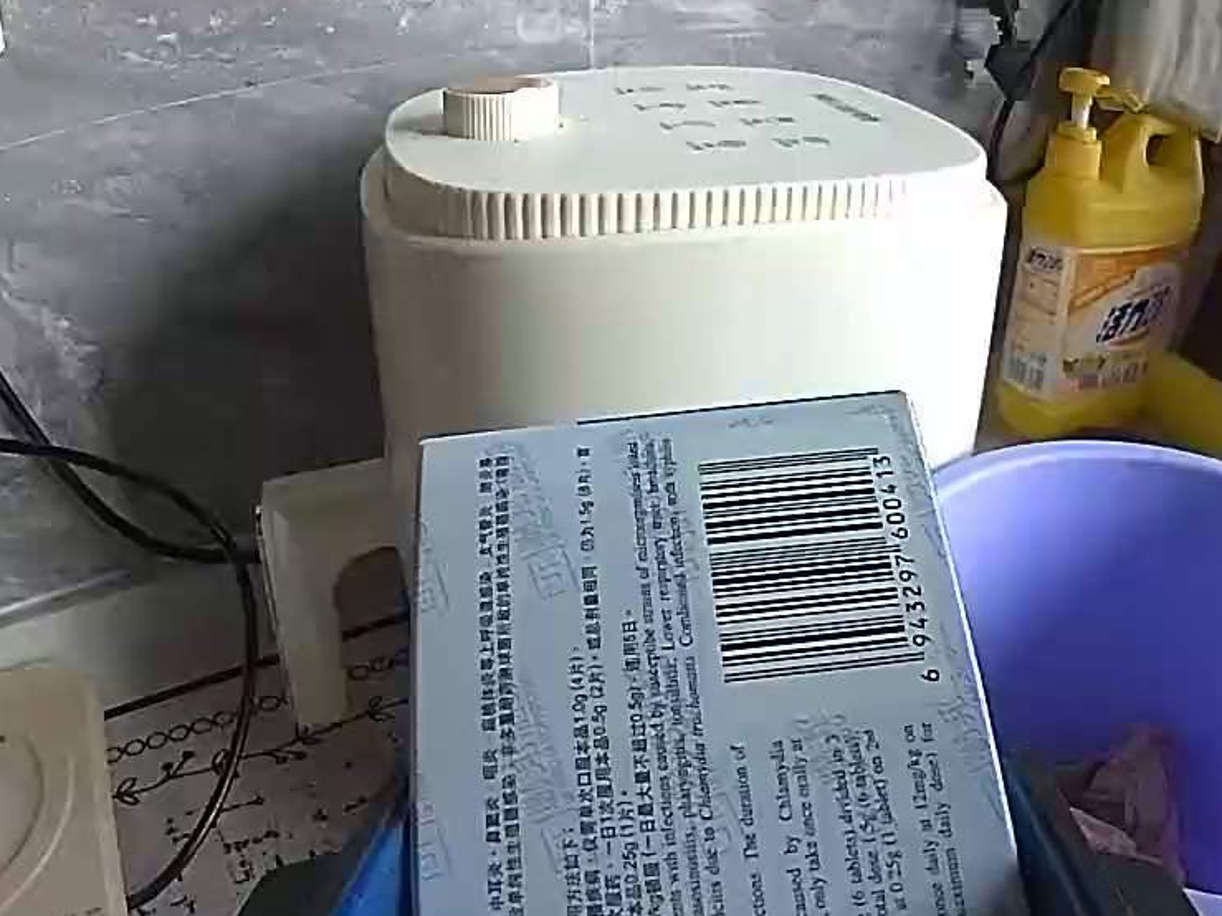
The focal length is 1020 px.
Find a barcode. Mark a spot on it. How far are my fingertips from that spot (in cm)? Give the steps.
Where the fingertips would meet: at (708, 778), depth ≈ 13.1 cm
Barcode: at (809, 567), depth ≈ 11.3 cm
Forward = object depth − fingertip depth = 11.3 − 13.1 = -1.8 cm
Right of the fingertips ≈ 1.1 cm
Down from the fingertips ≈ -2.9 cm
Distance = √(forward² + right² + down²) = √((-1.8)² + 1.1² + (-2.9)²) = 3.6 cm
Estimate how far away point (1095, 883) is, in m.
0.09
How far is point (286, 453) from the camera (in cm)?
45.0
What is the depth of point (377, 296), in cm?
28.5
